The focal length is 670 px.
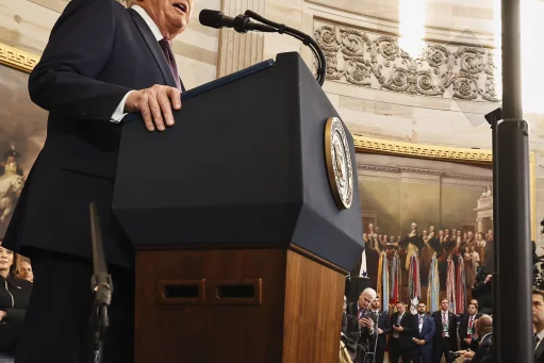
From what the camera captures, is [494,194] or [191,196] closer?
[494,194]

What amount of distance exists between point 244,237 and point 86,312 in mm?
553

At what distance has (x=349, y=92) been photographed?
12.4 meters

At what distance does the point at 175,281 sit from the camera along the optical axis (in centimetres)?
143

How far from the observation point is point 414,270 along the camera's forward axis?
11.6m

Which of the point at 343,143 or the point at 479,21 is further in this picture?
the point at 479,21

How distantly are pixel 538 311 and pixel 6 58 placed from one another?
696 centimetres

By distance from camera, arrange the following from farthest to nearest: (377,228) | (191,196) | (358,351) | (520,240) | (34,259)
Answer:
(377,228) → (358,351) → (34,259) → (191,196) → (520,240)

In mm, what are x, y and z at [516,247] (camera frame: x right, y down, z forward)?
(252, 67, 656)

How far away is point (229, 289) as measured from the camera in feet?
4.50

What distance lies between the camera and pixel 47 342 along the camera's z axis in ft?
5.47

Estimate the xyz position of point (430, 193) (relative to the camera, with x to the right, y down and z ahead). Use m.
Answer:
(2.89, 0.21, 11.85)

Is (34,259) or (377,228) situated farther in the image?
(377,228)

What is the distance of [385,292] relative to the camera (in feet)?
37.8

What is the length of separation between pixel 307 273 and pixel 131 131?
0.49 meters

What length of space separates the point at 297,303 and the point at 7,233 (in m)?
0.91

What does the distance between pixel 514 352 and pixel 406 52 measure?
12.7 metres

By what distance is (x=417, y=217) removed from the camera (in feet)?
38.5

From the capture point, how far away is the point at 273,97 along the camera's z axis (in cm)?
138

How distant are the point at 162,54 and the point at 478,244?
1067cm

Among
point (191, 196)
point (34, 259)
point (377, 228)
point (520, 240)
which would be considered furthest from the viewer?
point (377, 228)

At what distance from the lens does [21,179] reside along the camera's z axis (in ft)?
28.2

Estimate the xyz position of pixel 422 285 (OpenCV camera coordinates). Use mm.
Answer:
(2693, 1868, 11596)
